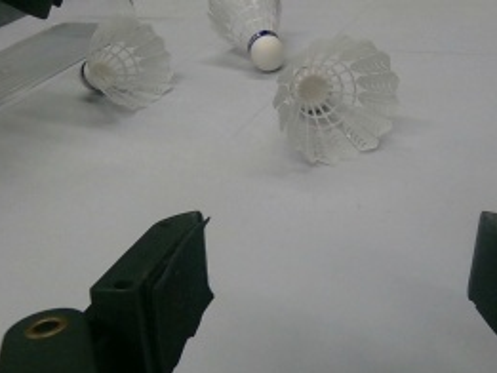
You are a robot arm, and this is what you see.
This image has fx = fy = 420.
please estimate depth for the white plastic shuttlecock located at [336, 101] 221 mm from the camera.
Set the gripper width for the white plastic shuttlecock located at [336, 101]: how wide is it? roughly 64 mm
